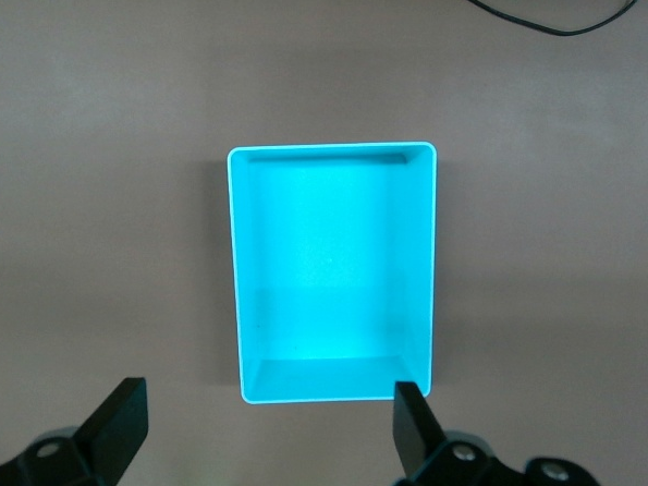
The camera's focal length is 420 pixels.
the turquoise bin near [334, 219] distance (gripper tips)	445 millimetres.
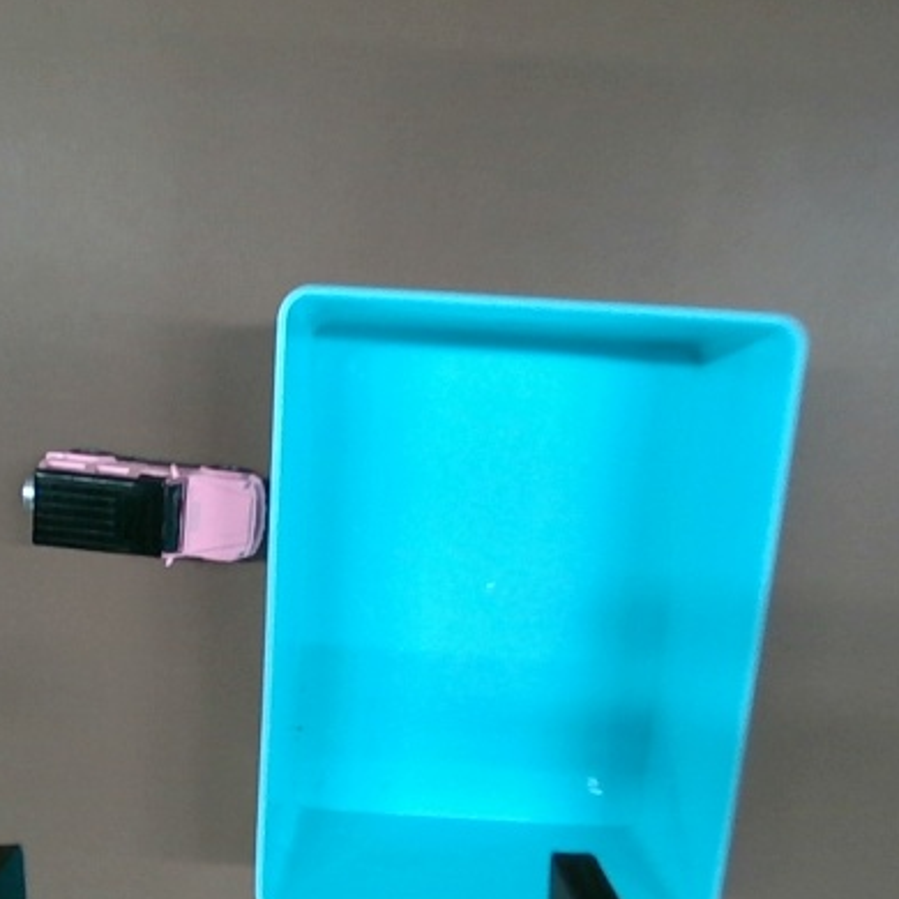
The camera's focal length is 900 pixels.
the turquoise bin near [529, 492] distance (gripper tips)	385 millimetres.
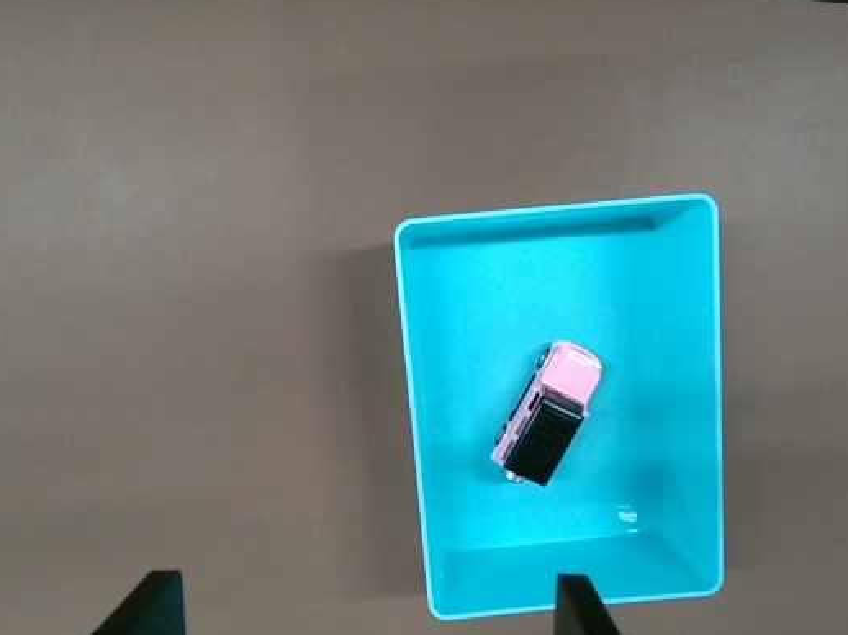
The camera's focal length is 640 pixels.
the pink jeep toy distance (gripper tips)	398 millimetres.
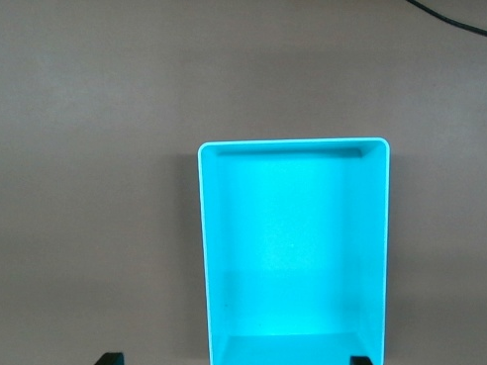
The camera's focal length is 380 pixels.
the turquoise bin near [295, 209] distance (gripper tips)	441 millimetres.
